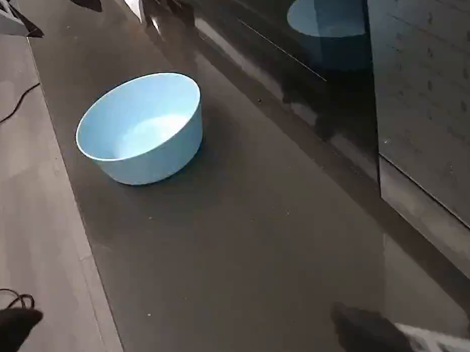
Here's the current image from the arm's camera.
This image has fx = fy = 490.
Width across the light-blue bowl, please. Approximately 11.7 centimeters.
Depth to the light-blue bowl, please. Close to 49.3 centimeters.
